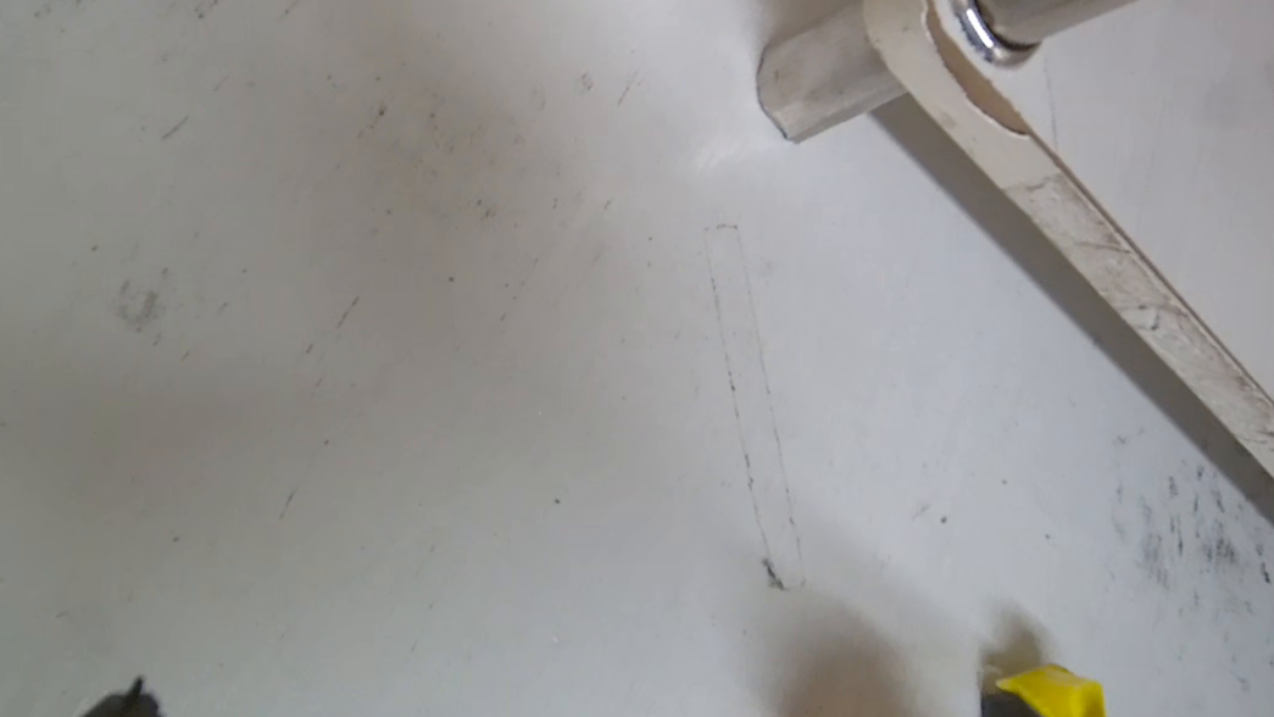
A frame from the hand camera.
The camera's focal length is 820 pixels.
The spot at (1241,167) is sixty-five millimetres above the floor.
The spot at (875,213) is zero millimetres above the floor.
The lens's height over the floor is one hundred sixty-eight millimetres.
